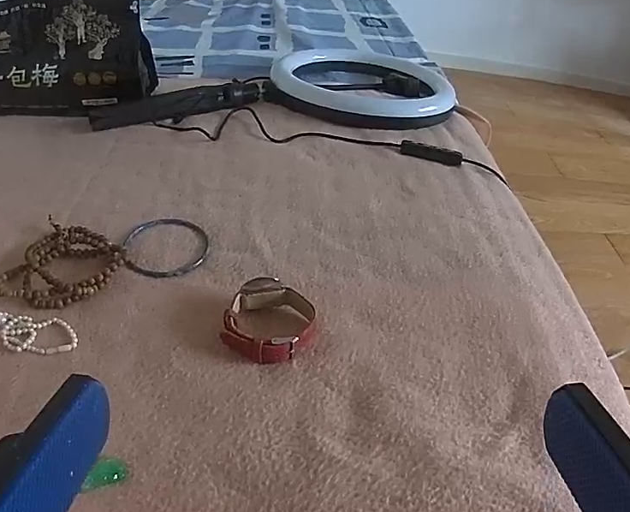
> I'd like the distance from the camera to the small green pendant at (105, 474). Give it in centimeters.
26.0
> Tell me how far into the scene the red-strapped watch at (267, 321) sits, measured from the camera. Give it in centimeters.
36.0
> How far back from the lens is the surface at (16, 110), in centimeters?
58.1
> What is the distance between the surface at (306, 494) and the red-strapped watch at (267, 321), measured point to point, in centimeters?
12.9
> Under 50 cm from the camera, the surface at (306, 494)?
yes
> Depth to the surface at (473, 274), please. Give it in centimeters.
41.6
